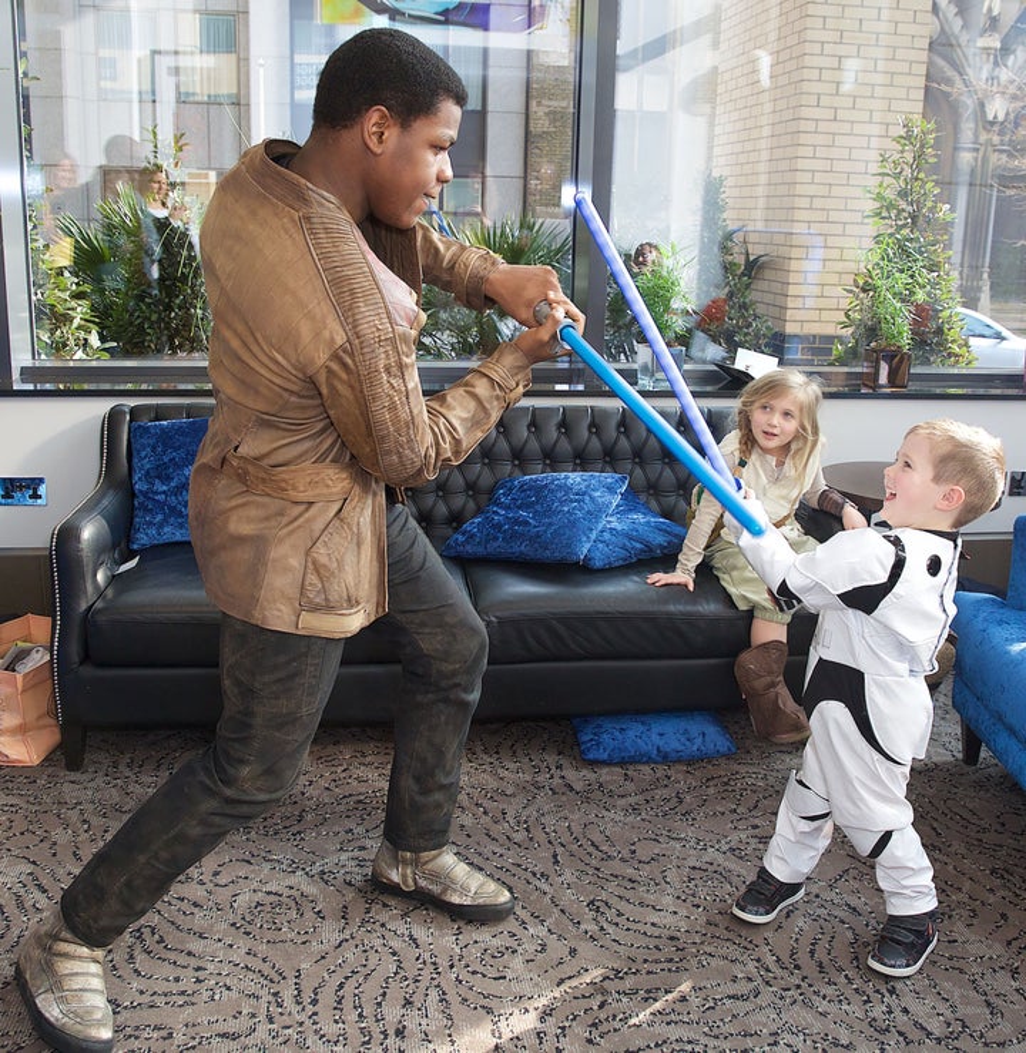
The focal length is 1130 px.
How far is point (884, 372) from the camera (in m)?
4.203
